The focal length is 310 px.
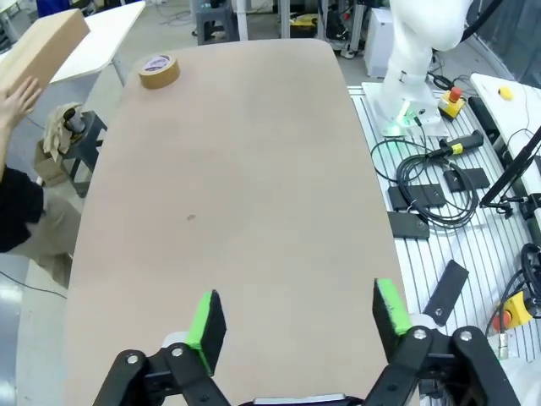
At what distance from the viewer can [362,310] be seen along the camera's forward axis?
1.484 feet

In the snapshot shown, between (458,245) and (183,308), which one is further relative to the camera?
(458,245)

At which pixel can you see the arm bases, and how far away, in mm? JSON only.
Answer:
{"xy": [423, 51], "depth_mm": 639}

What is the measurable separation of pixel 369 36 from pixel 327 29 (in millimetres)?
426

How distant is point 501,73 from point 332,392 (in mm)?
3519

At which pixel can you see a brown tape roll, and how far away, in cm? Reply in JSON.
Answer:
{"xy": [158, 69], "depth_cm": 70.5}

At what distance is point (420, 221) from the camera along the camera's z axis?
670 mm

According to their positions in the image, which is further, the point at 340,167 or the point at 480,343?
the point at 340,167

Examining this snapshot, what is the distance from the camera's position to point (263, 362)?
41.9 centimetres

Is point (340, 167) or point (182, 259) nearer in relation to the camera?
point (182, 259)

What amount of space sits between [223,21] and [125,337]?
236.2 cm

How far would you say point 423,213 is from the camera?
66.8cm

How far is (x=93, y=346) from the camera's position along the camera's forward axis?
0.425m

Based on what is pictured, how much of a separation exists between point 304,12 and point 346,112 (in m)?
2.487

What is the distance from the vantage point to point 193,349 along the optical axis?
100 millimetres

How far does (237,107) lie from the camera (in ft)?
2.243

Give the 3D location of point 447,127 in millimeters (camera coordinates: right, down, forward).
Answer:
(568, -250, 835)

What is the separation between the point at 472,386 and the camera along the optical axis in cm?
6.8

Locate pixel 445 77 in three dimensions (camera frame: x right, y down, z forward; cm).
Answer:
(155.3, -113.1, 221.3)
